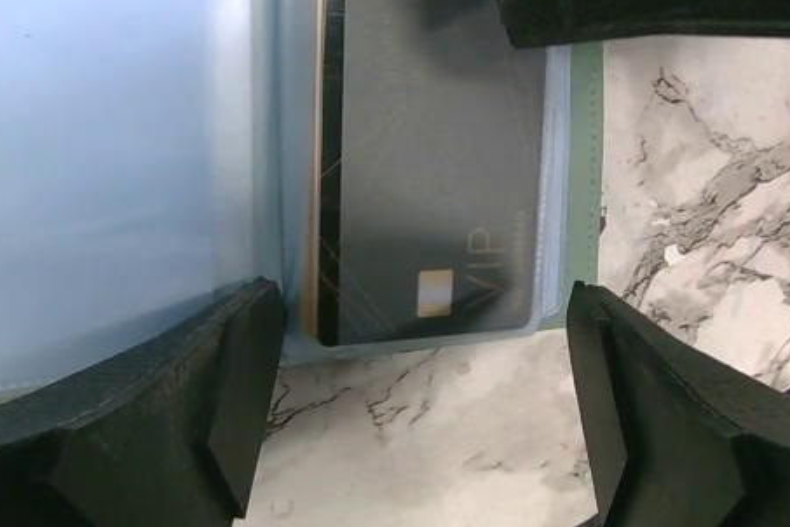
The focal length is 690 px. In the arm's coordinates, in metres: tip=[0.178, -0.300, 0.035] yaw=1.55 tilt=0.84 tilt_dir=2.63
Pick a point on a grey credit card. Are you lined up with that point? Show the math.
Grey credit card: pixel (431, 102)
Where the gripper would land, going straight down: (407, 291)
Offset right in the picture ≈ 0.005 m
Offset up in the picture ≈ 0.043 m
Picture right, in the arm's axes = (cos(yaw), sin(yaw)) = (cos(1.55), sin(1.55)) = (0.021, 1.000)
Picture up, in the arm's axes = (-sin(yaw), cos(yaw)) = (-1.000, 0.021)
Move = offset right × picture right + offset up × picture up = 0.005 × (0.021, 1.000) + 0.043 × (-1.000, 0.021) = (-0.043, 0.006) m
Target = tip + move = (0.178, -0.300) + (-0.043, 0.006) = (0.135, -0.294) m
Distance to move = √((-0.043)² + 0.006²) = 0.043 m
Lined up (within 0.02 m)? 0.043 ≥ 0.02, so no
